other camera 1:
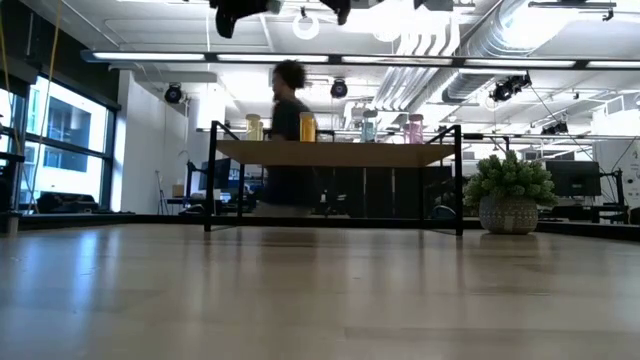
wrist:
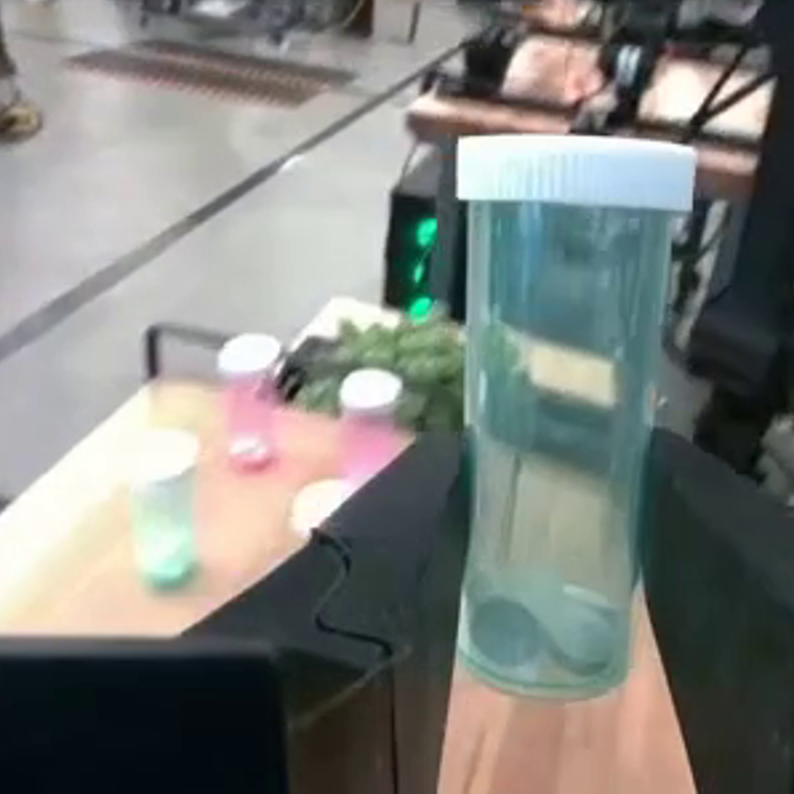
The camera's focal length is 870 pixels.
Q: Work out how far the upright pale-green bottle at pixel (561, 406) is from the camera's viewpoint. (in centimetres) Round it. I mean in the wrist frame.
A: 10 cm
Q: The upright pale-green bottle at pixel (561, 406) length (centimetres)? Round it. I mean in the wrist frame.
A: 7 cm
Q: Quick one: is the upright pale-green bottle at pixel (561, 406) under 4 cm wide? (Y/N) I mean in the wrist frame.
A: Y
